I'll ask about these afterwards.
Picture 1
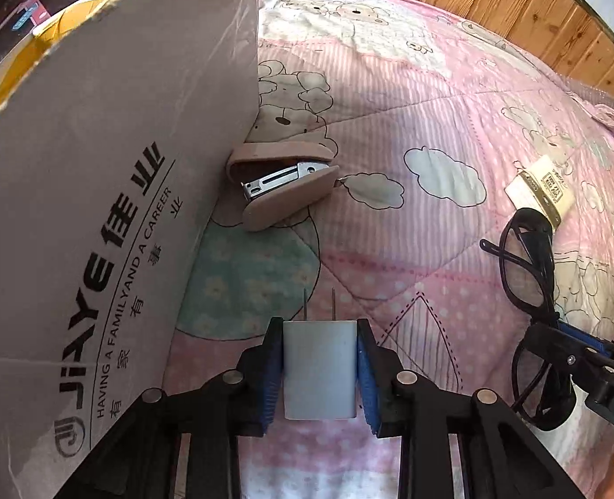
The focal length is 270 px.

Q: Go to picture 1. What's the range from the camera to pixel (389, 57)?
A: 219 mm
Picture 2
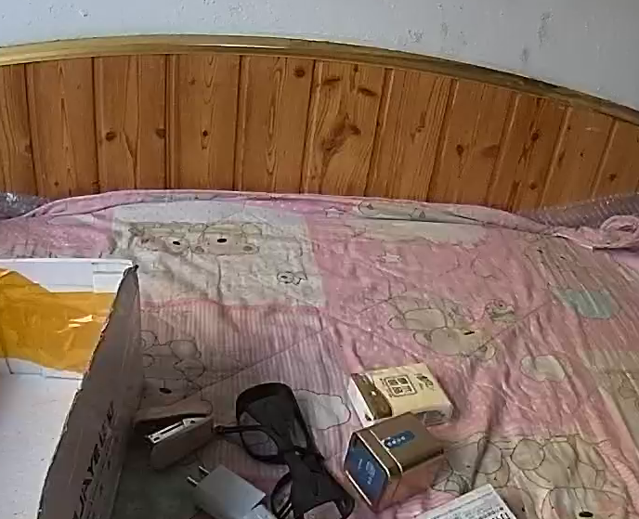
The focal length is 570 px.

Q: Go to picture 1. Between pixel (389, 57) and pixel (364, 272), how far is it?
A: 230 mm
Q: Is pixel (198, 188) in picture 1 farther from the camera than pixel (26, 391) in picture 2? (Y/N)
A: N
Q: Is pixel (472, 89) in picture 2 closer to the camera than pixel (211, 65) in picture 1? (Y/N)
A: N
